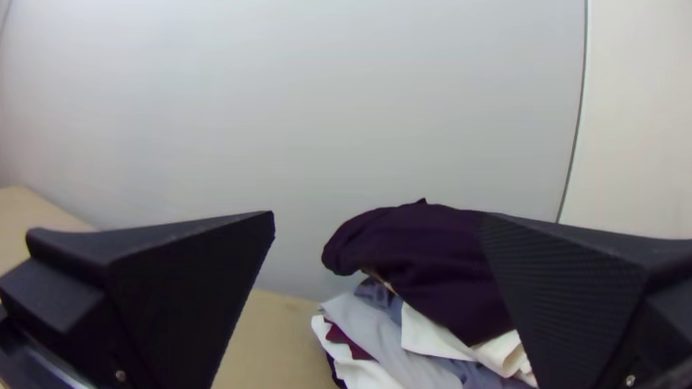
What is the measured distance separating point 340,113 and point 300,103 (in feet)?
0.277

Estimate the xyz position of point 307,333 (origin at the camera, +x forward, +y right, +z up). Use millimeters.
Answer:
(546, -70, -246)

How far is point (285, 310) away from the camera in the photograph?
602mm

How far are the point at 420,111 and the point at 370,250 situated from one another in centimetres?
38.6

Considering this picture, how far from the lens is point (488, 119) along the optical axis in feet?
2.166

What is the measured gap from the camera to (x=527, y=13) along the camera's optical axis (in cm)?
61.1

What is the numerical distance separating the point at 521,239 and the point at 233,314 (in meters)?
0.079

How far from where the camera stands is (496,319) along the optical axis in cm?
24.3

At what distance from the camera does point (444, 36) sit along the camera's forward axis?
622 mm

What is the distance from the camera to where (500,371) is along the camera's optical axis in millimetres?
227

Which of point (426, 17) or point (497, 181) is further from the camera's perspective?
point (497, 181)

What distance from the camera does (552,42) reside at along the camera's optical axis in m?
0.626

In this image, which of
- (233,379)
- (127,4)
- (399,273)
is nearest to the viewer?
(399,273)

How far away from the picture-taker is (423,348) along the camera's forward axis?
0.302 metres

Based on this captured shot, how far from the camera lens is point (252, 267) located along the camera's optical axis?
0.314 ft

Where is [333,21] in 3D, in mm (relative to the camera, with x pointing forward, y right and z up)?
(613, -31, 350)

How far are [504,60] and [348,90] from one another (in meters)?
0.360

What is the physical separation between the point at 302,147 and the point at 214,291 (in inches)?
23.62

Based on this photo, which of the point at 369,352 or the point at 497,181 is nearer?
the point at 369,352

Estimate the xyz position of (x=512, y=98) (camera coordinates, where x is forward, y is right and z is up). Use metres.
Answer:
(0.652, 0.372, 0.205)

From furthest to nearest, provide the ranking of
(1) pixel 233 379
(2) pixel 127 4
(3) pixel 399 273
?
(2) pixel 127 4 > (1) pixel 233 379 > (3) pixel 399 273

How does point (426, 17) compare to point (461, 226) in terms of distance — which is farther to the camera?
point (426, 17)

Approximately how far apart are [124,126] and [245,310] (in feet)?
1.618
